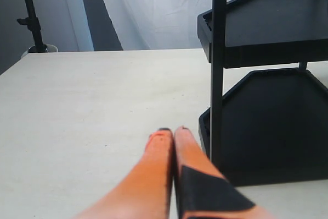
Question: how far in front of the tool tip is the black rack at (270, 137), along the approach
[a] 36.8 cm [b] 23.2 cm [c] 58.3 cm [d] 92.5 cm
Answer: b

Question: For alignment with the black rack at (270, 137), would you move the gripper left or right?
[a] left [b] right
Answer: b

